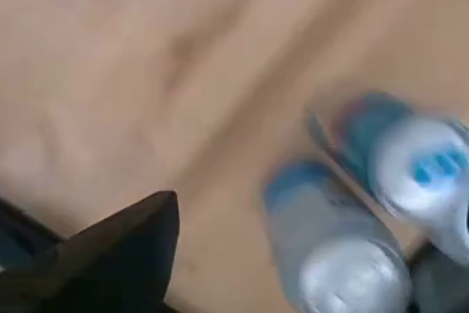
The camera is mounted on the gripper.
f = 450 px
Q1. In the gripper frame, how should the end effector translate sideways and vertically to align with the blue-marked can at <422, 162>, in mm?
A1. right by 53 mm, then down by 25 mm

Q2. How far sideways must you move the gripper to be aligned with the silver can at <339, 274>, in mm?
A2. right by 18 mm

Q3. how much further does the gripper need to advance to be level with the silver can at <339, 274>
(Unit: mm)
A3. 80 mm

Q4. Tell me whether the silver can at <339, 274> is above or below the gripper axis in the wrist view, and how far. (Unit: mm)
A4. down by 80 mm

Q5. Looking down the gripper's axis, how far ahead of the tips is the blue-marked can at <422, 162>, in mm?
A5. 86 mm

